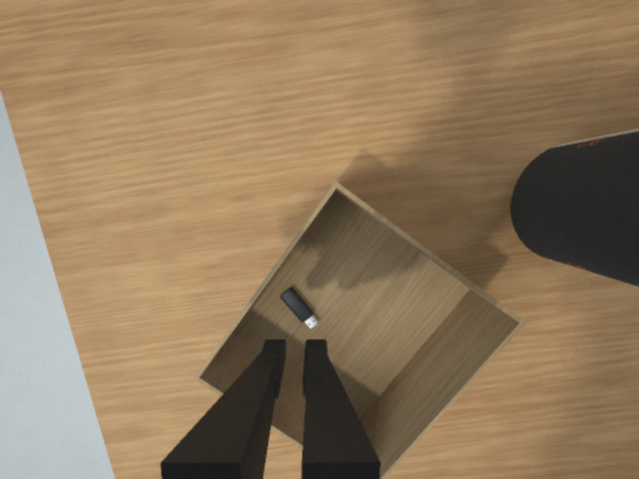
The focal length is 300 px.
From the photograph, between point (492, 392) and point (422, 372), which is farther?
point (492, 392)

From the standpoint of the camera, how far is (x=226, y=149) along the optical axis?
195 millimetres

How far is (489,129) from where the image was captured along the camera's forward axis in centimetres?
18.9

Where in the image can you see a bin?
[368, 326]

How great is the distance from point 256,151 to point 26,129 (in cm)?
14.9

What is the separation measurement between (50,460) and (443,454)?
145.8 cm

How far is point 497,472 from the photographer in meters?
0.226

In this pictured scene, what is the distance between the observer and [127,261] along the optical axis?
20.8 cm

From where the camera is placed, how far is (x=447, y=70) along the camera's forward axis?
184 millimetres

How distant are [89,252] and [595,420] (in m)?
0.375

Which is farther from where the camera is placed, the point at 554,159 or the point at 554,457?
the point at 554,457

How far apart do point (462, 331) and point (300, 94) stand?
17.5 centimetres

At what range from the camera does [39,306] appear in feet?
3.178

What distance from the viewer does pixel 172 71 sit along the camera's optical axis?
0.618 feet

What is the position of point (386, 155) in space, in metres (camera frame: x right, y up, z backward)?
(0.042, 0.053, -0.193)

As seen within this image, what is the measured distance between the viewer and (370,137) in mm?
191

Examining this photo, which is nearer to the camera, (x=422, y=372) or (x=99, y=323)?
(x=422, y=372)

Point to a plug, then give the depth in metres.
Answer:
(298,307), 0.201 metres

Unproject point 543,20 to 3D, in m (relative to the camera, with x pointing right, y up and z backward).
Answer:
(0.131, 0.128, -0.178)
